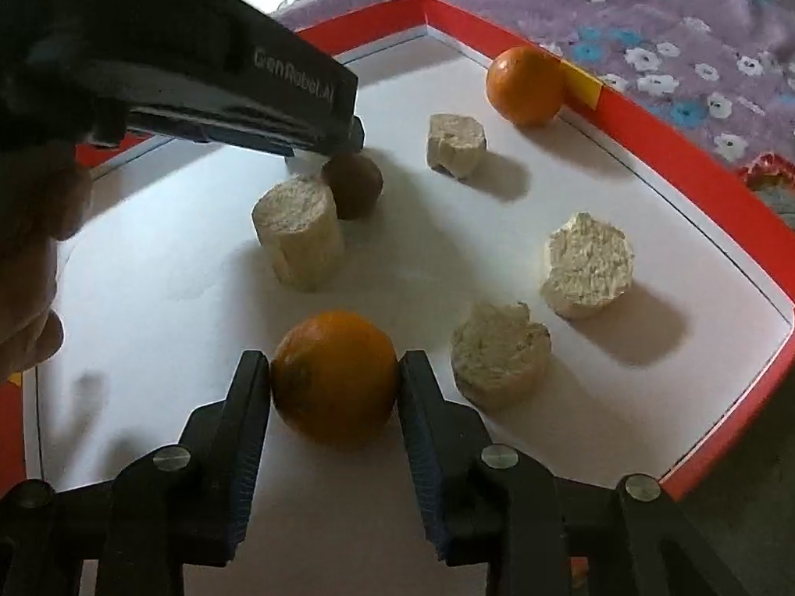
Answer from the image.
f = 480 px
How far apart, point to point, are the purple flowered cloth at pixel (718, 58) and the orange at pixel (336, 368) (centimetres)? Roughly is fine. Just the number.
30
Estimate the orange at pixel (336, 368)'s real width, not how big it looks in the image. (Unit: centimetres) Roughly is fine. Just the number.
3
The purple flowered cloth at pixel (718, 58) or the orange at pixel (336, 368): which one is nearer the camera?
orange
